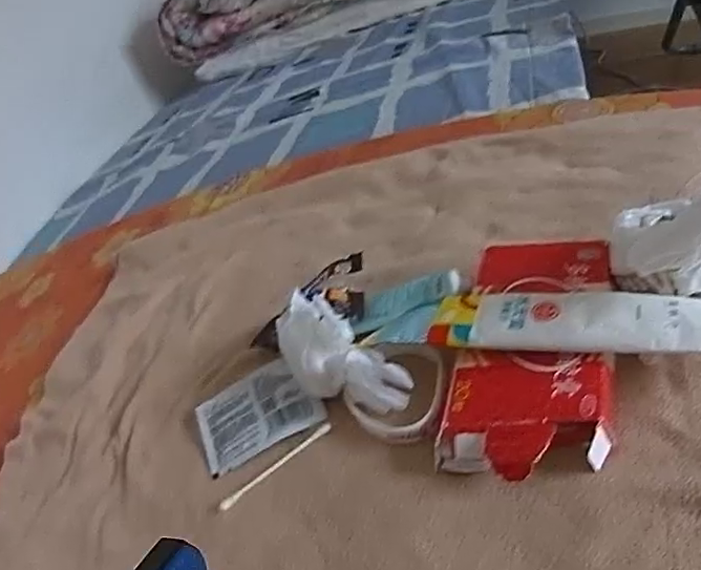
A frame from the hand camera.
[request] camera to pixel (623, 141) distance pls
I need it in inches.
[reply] ~18.5 in
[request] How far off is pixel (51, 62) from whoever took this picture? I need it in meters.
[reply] ~1.227 m
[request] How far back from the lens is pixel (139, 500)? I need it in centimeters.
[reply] ~36.6 cm
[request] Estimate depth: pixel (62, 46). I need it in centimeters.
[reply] ~125.8 cm
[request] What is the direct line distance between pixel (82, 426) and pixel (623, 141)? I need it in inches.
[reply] ~18.5 in
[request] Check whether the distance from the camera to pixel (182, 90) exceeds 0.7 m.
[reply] yes
